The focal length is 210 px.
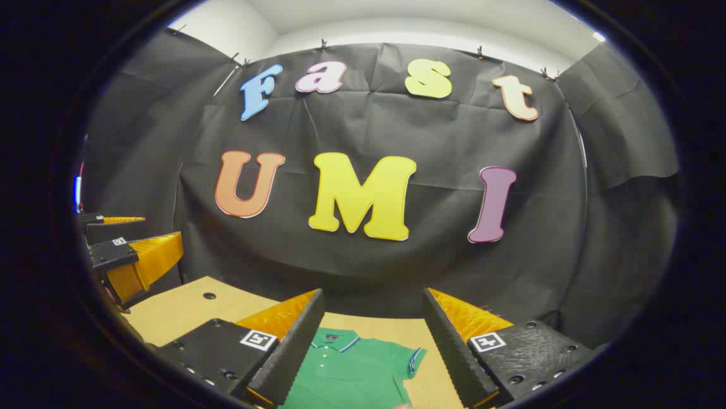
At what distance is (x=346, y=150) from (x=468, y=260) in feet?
2.11

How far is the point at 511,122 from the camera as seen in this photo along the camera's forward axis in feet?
2.21

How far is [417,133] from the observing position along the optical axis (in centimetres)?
71.5

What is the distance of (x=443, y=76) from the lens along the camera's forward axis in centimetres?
74.2

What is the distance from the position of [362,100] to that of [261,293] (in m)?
1.03

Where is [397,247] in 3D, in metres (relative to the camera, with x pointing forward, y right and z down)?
(0.668, 0.116, 0.166)

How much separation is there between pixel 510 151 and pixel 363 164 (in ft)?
2.01

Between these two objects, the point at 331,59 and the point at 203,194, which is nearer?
the point at 203,194

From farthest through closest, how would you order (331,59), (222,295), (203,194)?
(331,59) → (203,194) → (222,295)

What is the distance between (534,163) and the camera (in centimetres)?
61.4

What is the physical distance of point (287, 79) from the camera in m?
0.80

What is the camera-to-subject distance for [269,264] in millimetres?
701

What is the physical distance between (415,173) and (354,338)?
65.4 centimetres

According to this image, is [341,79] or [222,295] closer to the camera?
[222,295]

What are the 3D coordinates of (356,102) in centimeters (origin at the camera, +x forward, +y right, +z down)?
(75.6, -3.2, -48.6)

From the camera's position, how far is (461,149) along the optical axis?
0.69m

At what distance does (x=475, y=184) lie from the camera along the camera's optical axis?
647 millimetres
